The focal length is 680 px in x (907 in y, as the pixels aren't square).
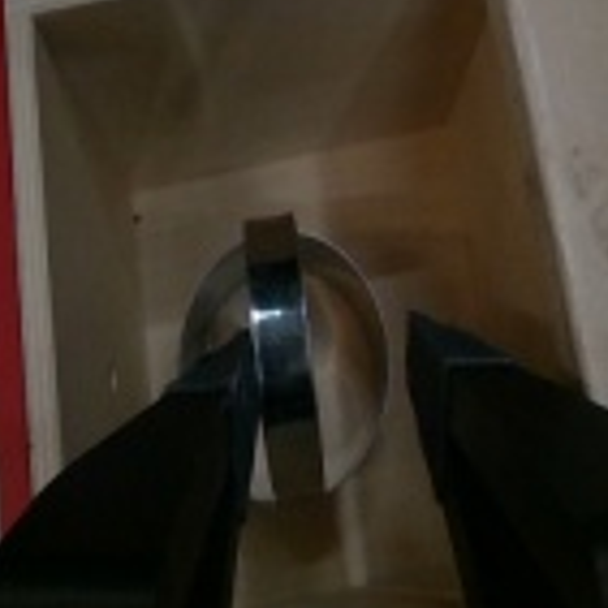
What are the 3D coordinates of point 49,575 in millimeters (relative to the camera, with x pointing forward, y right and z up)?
(72, -27, -22)

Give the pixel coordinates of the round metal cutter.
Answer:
(295,372)

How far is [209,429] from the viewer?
9.9cm

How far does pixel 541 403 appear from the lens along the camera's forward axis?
100 mm

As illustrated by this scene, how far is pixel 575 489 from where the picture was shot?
3.16 inches

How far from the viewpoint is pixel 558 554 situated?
80 millimetres

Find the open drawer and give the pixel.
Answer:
(157, 92)

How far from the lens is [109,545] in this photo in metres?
0.075

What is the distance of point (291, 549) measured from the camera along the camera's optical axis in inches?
8.19

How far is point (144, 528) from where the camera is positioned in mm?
78

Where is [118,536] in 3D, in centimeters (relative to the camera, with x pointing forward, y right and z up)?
(7.6, -2.1, -2.0)

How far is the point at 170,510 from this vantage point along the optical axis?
0.265ft
